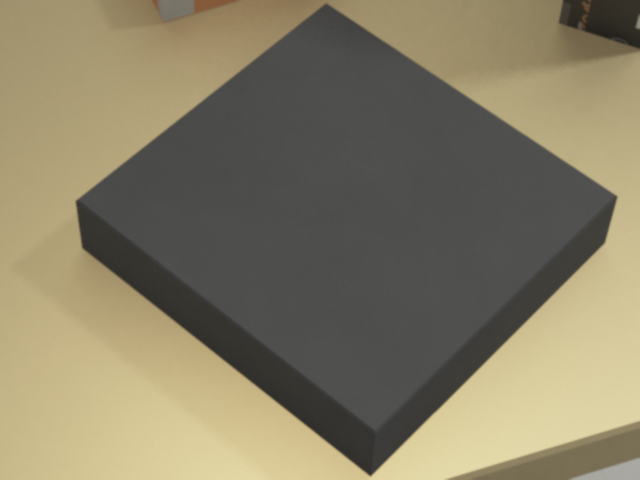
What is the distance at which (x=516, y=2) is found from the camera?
78.9 cm

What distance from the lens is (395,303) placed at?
0.65 meters

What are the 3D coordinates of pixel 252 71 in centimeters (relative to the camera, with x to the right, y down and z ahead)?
(-2.8, -7.0, 71.5)

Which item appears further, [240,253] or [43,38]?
[43,38]

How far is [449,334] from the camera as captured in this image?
0.64 m

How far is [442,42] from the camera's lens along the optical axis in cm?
77.2

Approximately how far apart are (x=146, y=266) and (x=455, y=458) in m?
0.14

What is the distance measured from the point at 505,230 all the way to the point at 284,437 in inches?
4.63

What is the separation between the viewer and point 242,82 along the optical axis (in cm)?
71.1

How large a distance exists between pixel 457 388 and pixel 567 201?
3.42 inches

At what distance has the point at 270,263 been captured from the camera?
656mm

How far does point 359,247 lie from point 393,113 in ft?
0.23

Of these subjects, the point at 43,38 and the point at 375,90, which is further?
the point at 43,38

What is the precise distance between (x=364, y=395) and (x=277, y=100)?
14.5 centimetres

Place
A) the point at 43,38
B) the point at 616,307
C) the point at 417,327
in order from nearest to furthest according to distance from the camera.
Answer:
the point at 417,327 → the point at 616,307 → the point at 43,38

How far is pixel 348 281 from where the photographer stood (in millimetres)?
652

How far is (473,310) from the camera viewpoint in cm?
64.6

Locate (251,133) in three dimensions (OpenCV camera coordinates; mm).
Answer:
(-28, -43, 695)

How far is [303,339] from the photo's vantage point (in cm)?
63.6

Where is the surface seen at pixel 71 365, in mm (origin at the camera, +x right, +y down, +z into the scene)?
(-96, 49, 665)

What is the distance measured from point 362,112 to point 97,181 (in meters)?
0.12

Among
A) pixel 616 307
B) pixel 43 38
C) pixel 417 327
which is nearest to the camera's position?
pixel 417 327
